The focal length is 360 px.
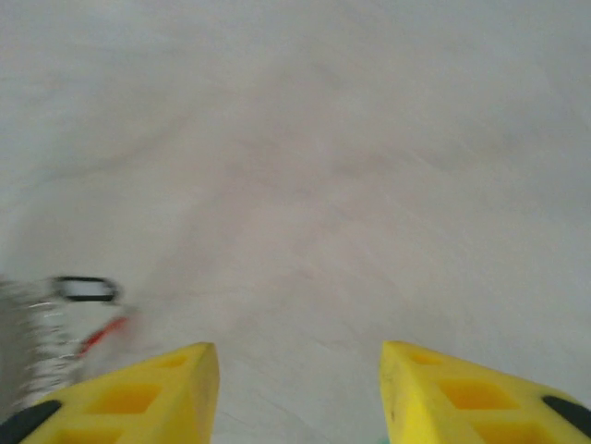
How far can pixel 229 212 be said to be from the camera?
295mm

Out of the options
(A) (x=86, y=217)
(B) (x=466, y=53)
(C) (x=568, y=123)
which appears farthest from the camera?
(A) (x=86, y=217)

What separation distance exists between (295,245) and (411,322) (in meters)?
0.096

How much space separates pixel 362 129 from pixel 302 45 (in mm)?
99

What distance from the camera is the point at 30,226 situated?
1.209 feet

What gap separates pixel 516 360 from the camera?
0.210 metres

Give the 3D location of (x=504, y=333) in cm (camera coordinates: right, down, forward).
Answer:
(12.7, 6.6, 21.4)

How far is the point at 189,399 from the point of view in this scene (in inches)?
2.90

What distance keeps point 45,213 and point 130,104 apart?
0.140 meters

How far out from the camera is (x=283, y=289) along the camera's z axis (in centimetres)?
26.5

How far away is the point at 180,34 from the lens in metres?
0.361

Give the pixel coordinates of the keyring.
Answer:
(65, 324)

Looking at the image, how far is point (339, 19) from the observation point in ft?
0.994

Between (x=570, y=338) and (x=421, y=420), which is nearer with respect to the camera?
(x=421, y=420)

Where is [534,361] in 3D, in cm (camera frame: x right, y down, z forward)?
(14.0, 7.9, 20.7)

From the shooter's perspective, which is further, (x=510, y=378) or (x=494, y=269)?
(x=494, y=269)

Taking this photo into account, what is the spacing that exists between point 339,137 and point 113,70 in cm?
26.7

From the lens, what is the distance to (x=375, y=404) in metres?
0.228
